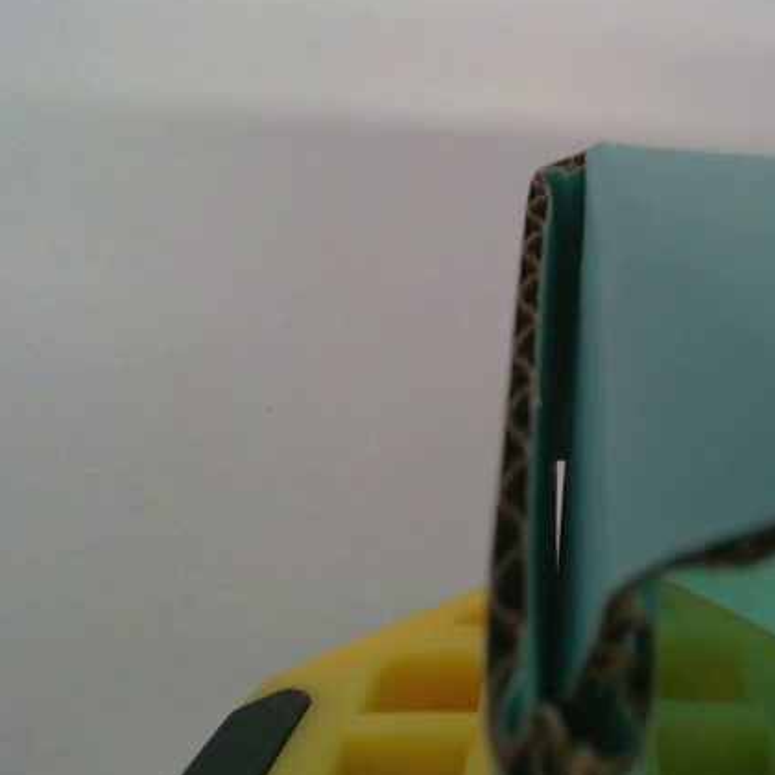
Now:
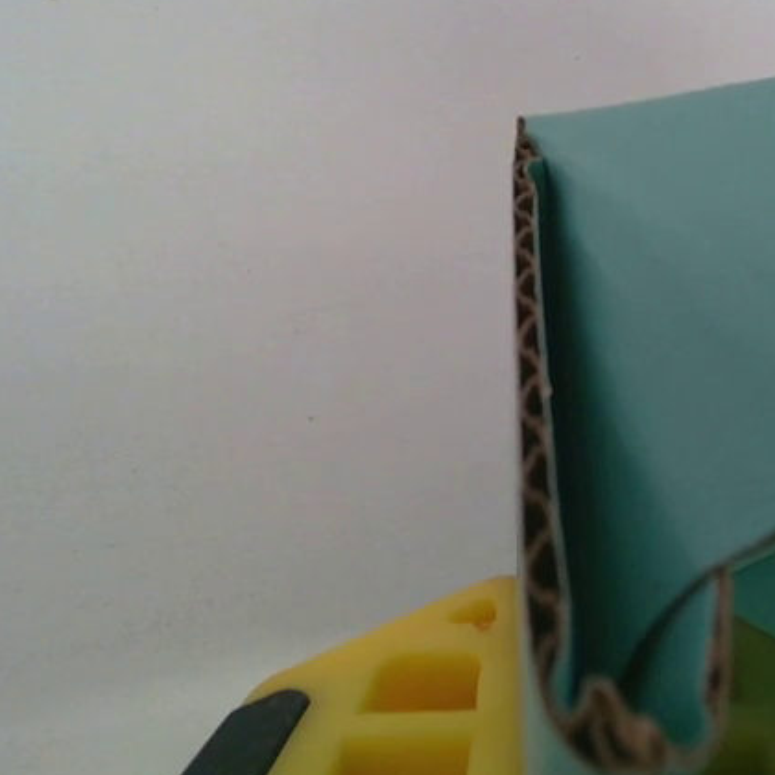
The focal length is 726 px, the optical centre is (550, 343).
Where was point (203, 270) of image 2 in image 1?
[128, 271]
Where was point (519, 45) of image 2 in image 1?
[419, 50]
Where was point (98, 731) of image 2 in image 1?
[65, 753]
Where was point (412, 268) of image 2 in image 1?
[343, 258]
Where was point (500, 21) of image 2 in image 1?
[398, 28]
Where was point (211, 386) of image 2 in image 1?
[150, 385]
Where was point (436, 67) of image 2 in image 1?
[342, 71]
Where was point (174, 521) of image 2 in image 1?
[126, 524]
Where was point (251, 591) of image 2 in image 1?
[218, 586]
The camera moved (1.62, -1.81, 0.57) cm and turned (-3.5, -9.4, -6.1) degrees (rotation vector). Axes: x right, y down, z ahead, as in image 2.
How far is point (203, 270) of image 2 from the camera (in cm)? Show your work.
In image 1: (128, 271)
Lens distortion: small
Without the rotation = (128, 271) rotated by (3.5, 9.4, 6.1) degrees = (283, 197)
Parallax in x = 283 − 203 = 80 px
Pixels from centre = 283 − 550 = -267 px
Depth = (focal length × move right − pixels from centre × move ahead) / parallax = (726 × 1.62 − (-267) × 0.57) / 80 = (1176.12 − (-152.19)) / 80 = 1328.31 / 80 = 16.6 cm
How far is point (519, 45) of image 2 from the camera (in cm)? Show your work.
In image 1: (419, 50)
Lens distortion: small
Without the rotation = (419, 50) rotated by (3.5, 9.4, 6.1) degrees = (572, -5)
Parallax in x = 572 − 519 = 53 px
Pixels from centre = 572 − 550 = 22 px
Depth = (focal length × move right − pixels from centre × move ahead) / parallax = (726 × 1.62 − 22 × 0.57) / 53 = (1176.12 − 12.54) / 53 = 1163.58 / 53 = 22.0 cm
